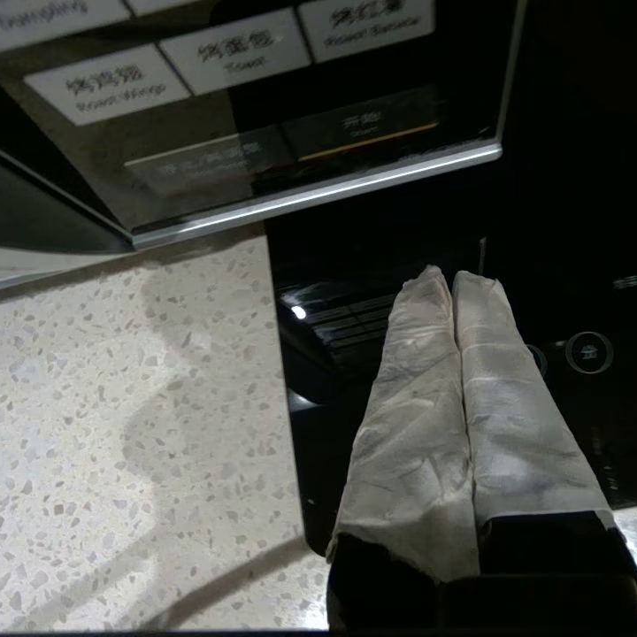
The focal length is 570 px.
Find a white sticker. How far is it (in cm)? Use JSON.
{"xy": [123, 82], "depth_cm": 9.7}
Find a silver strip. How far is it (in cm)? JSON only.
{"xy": [473, 153], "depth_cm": 15.2}
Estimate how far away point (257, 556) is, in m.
0.17
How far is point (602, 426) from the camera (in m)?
0.16
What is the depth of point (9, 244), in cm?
10.8
